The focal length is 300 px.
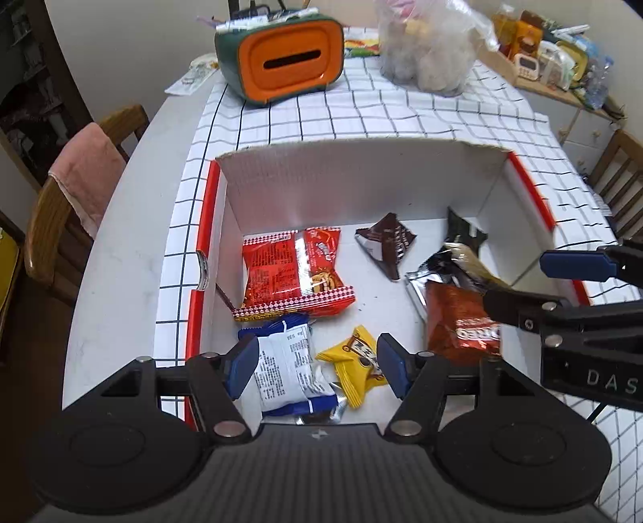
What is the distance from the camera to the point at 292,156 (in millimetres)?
237

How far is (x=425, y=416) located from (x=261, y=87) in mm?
483

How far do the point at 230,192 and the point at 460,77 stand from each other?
1.603ft

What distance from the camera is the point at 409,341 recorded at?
25.2 centimetres

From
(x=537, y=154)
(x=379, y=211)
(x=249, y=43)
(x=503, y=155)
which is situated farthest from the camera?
(x=537, y=154)

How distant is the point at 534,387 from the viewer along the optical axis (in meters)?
0.066

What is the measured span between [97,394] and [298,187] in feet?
0.767

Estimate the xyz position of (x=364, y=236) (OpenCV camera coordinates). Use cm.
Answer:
(4.5, -3.0, 29.0)

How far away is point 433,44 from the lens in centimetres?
37.8

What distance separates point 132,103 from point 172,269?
852 mm

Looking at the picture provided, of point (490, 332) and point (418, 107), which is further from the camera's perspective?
point (418, 107)

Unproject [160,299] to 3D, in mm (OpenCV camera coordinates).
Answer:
(-159, 33, 276)

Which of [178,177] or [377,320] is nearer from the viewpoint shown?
[377,320]

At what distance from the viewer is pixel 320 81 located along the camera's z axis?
44.1cm

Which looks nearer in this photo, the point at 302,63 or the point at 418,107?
the point at 302,63

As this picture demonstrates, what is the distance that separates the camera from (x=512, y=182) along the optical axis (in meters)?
0.235

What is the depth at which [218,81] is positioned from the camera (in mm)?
520

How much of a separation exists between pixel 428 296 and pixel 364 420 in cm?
11.3

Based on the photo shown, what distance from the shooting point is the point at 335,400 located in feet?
0.687

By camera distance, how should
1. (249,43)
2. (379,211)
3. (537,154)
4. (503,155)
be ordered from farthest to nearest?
(537,154) → (249,43) → (379,211) → (503,155)

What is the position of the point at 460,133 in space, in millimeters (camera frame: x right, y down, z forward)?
(225, -212, 404)

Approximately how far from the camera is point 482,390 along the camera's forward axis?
0.231ft

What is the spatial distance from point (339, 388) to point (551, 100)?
85.4 cm
